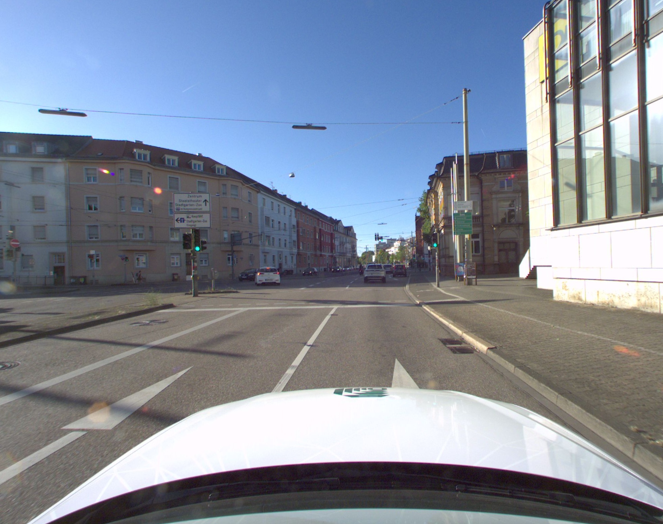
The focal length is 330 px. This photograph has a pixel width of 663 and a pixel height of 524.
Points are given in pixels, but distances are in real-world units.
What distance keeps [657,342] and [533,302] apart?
16.5 ft

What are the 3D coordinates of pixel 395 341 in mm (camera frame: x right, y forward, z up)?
(1310, 6450, -1571)

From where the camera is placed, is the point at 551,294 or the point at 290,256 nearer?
the point at 551,294

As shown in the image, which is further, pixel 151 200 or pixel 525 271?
pixel 151 200

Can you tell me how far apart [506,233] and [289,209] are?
1938 inches

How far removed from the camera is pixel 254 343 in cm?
645

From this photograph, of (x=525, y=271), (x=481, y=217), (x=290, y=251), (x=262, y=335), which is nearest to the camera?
(x=262, y=335)

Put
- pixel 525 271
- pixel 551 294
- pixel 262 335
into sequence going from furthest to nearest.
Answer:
1. pixel 525 271
2. pixel 551 294
3. pixel 262 335

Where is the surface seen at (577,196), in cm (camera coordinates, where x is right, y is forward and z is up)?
(739, 923, 193)

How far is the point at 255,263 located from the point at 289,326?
161 feet

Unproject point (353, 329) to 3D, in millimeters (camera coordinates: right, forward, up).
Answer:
(552, 7685, -1571)

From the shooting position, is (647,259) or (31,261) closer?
(647,259)

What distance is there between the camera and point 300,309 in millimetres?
11312

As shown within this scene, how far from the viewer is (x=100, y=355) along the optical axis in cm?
598

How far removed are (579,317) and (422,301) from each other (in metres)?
5.65

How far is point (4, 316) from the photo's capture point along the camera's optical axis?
40.4 feet

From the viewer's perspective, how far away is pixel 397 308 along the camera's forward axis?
10.8 meters

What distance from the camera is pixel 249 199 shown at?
55065 millimetres

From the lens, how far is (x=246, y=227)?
53.1 m

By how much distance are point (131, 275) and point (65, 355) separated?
134 ft

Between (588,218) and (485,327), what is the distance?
5401 mm

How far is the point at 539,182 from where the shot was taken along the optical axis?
1369 cm

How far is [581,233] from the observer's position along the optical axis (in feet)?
29.9
